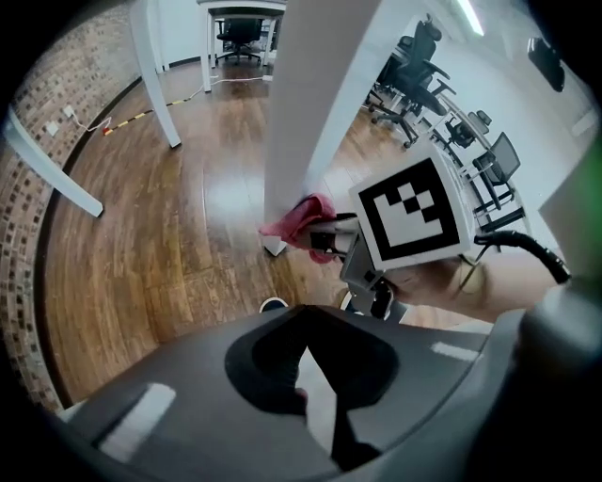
Query: In this picture, how far from the camera is pixel [218, 150]?
Result: 53.8cm
Query: Are the camera and pixel [209, 128] separated by more than 28cm? Yes or no?
Result: yes
Query: How far back from the lens is pixel [243, 291]?
Result: 39.2cm
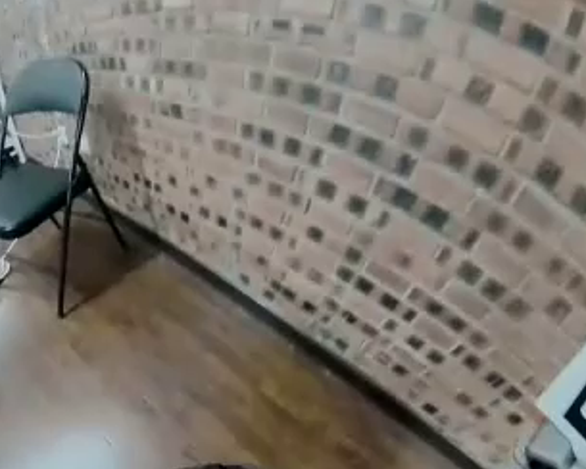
Query: In this picture, how far from the camera is pixel [264, 89]?
Result: 69.8cm
Query: Are the camera and pixel [285, 266] separated by more than 40cm? Yes or no?
Result: yes
Query: How far back from the lens is pixel [175, 320]?
Result: 96.0cm
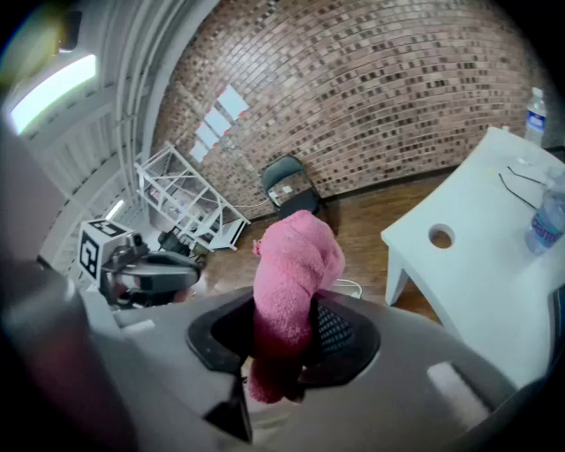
Query: In this picture, how far from the camera is pixel [325, 118]?
Result: 94.9cm
Query: Are the camera and pixel [278, 154] separated by more than 200cm? Yes or no?
Result: no
Query: How far back from the lens is pixel [327, 181]?
Result: 144.6cm
